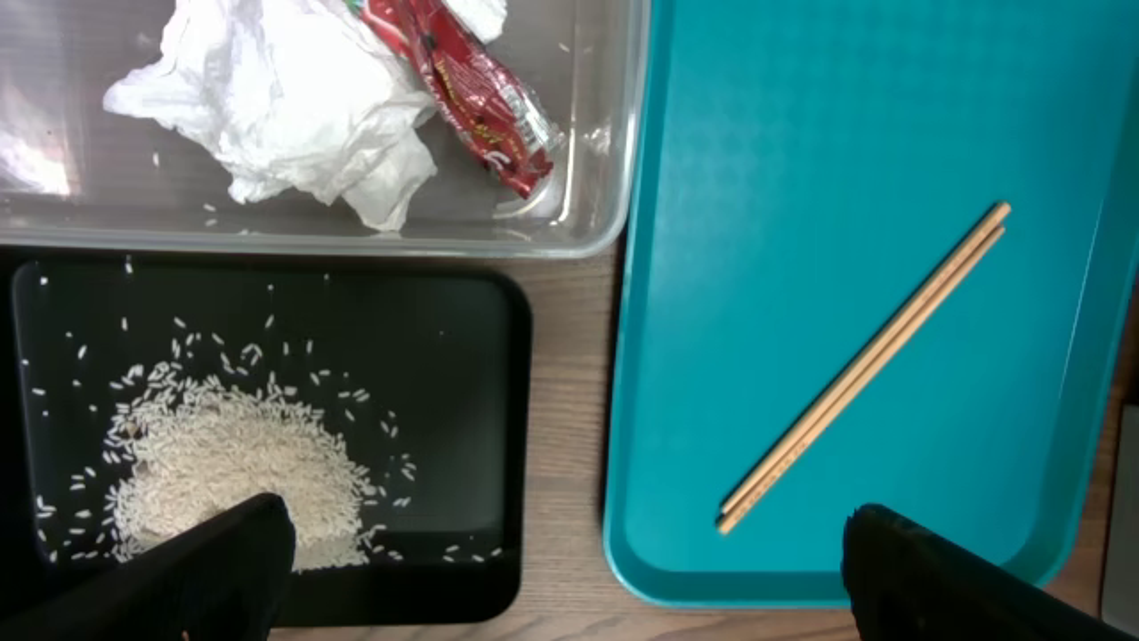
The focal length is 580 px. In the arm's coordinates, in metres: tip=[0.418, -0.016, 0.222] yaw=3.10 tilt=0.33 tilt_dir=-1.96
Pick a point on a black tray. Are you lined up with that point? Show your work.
Black tray: at (420, 330)
Going straight down, the gripper lands at: (521, 325)
Offset right in the image ≈ -0.054 m
Offset up in the image ≈ -0.002 m
Image right, in the arm's axes = (cos(yaw), sin(yaw)) = (cos(3.10), sin(3.10)) = (-0.999, 0.042)
Image up, in the arm's axes = (-sin(yaw), cos(yaw)) = (-0.042, -0.999)
Move = offset right × image right + offset up × image up = -0.054 × (-0.999, 0.042) + (-0.002) × (-0.042, -0.999) = (0.054, 0.000) m
New position = tip + move = (0.418, -0.016) + (0.054, 0.000) = (0.472, -0.016) m
Distance to move = √(0.054² + 0.000²) = 0.054 m
Lined up (within 0.02 m)? 0.054 ≥ 0.02, so no
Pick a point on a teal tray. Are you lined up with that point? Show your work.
Teal tray: at (856, 116)
Going straight down, the gripper lands at: (521, 325)
Offset right in the image ≈ 0.184 m
Offset up in the image ≈ 0.116 m
Image right, in the arm's axes = (cos(yaw), sin(yaw)) = (cos(3.10), sin(3.10)) = (-0.999, 0.042)
Image up, in the arm's axes = (-sin(yaw), cos(yaw)) = (-0.042, -0.999)
Move = offset right × image right + offset up × image up = 0.184 × (-0.999, 0.042) + 0.116 × (-0.042, -0.999) = (-0.189, -0.108) m
New position = tip + move = (0.418, -0.016) + (-0.189, -0.108) = (0.229, -0.124) m
Distance to move = √((-0.189)² + (-0.108)²) = 0.218 m
Lined up (within 0.02 m)? 0.218 ≥ 0.02, so no
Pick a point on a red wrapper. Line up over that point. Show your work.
Red wrapper: at (488, 105)
Going straight down, the gripper lands at: (521, 325)
Offset right in the image ≈ -0.015 m
Offset up in the image ≈ 0.107 m
Image right, in the arm's axes = (cos(yaw), sin(yaw)) = (cos(3.10), sin(3.10)) = (-0.999, 0.042)
Image up, in the arm's axes = (-sin(yaw), cos(yaw)) = (-0.042, -0.999)
Move = offset right × image right + offset up × image up = -0.015 × (-0.999, 0.042) + 0.107 × (-0.042, -0.999) = (0.010, -0.108) m
New position = tip + move = (0.418, -0.016) + (0.010, -0.108) = (0.428, -0.124) m
Distance to move = √(0.010² + (-0.108)²) = 0.108 m
Lined up already (within 0.02 m)? 0.108 ≥ 0.02, so no
